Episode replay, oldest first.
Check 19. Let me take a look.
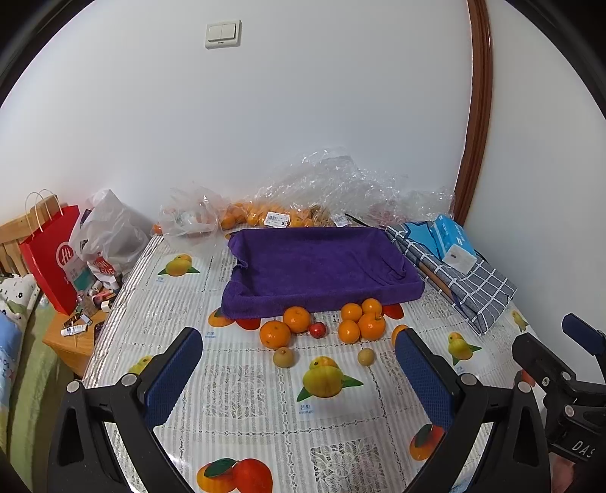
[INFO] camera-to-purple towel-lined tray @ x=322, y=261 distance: 472 millimetres.
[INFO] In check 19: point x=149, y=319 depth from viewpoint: 319 millimetres.
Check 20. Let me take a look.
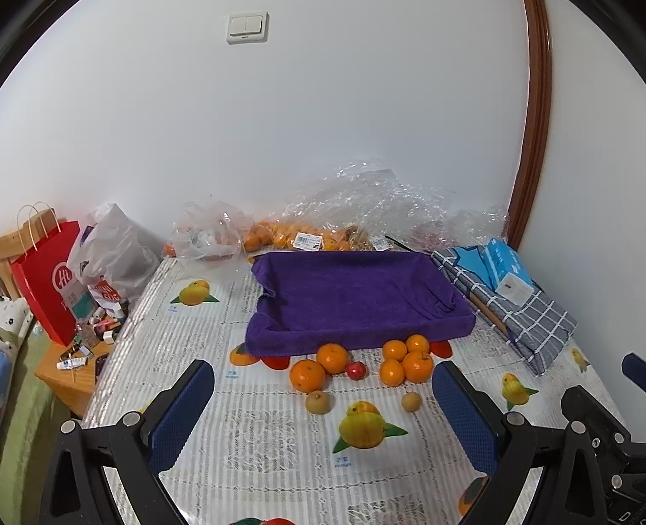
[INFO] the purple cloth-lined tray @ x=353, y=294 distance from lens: 450 millimetres.
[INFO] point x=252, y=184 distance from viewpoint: 594 millimetres.
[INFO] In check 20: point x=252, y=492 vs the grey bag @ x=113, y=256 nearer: Point x=252, y=492.
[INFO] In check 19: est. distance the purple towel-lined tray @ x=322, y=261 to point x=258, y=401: 300 millimetres.
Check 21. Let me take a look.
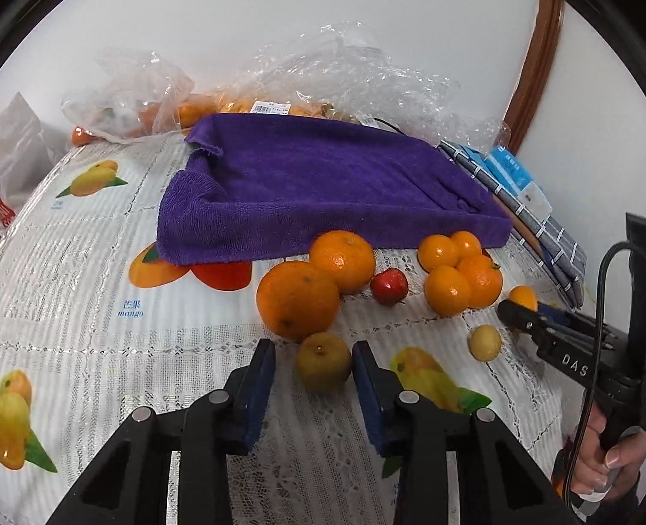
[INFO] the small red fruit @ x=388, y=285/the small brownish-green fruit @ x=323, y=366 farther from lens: The small red fruit.
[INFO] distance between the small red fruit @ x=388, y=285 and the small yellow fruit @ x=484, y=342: 77 millimetres.
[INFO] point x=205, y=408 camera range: 66 millimetres.
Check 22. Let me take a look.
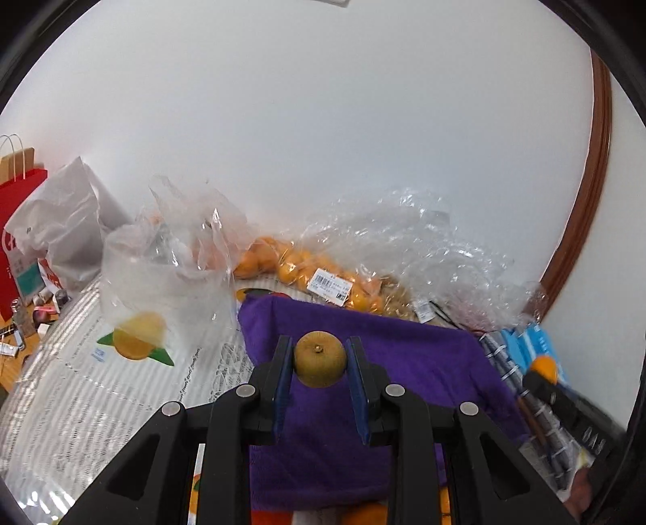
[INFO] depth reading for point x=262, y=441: 64 millimetres.
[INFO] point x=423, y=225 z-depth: 414 millimetres.
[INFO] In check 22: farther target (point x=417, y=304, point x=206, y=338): Point x=417, y=304.
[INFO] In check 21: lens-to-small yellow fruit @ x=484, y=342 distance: 143 millimetres.
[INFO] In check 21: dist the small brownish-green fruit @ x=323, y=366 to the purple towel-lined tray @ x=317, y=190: 171 millimetres.
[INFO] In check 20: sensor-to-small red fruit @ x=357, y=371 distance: 300 millimetres.
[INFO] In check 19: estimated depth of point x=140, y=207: 586 millimetres.
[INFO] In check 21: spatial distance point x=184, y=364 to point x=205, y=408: 52 millimetres.
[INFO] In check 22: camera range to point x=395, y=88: 305 millimetres.
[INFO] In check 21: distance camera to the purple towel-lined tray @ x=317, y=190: 234 millimetres.
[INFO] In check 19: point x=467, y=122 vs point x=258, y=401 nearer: Point x=258, y=401.
